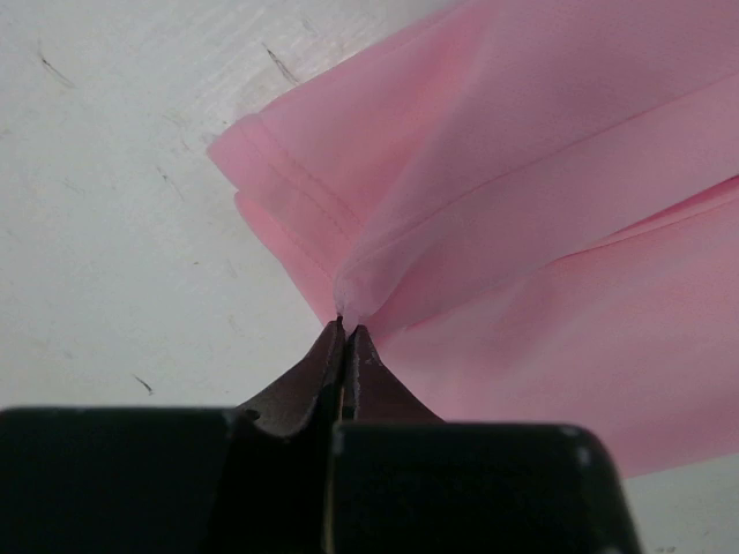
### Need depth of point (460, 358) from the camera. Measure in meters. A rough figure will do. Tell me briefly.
In this image, the depth of point (460, 358) is roughly 0.20 meters.

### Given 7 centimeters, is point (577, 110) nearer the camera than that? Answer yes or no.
No

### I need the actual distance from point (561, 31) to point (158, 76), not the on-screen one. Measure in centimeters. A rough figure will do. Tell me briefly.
The direct distance between point (561, 31) and point (158, 76) works out to 14 centimeters.

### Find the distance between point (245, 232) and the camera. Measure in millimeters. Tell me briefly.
The estimated depth of point (245, 232) from the camera is 185 millimeters.

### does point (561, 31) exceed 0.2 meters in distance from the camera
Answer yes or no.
No

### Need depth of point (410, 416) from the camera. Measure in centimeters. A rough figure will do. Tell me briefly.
The camera is separated from point (410, 416) by 8 centimeters.

